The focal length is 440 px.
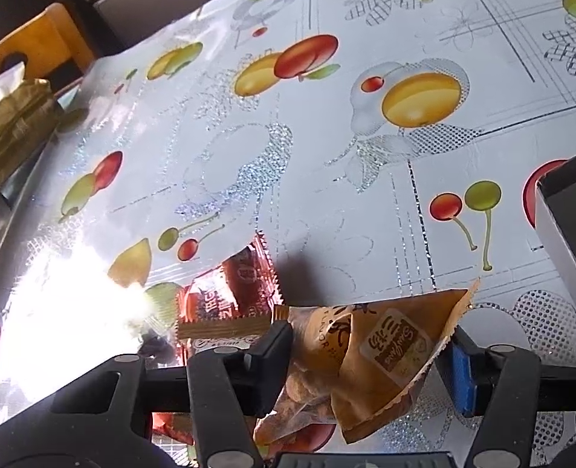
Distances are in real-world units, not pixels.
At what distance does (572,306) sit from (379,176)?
130 millimetres

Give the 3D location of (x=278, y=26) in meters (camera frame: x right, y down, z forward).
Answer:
(-0.015, -0.207, 0.421)

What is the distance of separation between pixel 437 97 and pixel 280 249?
13.7cm

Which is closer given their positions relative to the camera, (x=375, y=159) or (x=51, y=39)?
(x=375, y=159)

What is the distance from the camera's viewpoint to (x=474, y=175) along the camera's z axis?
0.724 feet

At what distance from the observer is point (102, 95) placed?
1.842ft

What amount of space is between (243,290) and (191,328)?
0.033 metres

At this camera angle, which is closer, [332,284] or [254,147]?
[332,284]

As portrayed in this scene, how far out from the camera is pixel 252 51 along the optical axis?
1.364ft

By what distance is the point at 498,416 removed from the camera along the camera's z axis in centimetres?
6.4

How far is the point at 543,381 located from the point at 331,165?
0.695ft

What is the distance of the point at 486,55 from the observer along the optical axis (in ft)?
0.868

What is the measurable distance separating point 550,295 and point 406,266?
0.234ft

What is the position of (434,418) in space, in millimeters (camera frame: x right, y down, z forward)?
(58, 77, 168)

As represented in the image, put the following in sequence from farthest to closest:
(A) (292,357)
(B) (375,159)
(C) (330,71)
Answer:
(C) (330,71) → (B) (375,159) → (A) (292,357)

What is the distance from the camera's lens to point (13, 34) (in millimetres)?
647

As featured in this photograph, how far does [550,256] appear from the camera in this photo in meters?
0.173

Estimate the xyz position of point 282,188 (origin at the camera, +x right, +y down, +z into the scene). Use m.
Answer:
(-0.004, -0.029, 0.287)

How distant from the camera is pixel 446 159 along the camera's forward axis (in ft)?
0.771

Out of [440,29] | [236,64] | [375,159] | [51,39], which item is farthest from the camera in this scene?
[51,39]

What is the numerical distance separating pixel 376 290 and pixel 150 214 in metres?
0.204

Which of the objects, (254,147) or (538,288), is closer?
(538,288)

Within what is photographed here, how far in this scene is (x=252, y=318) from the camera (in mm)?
214
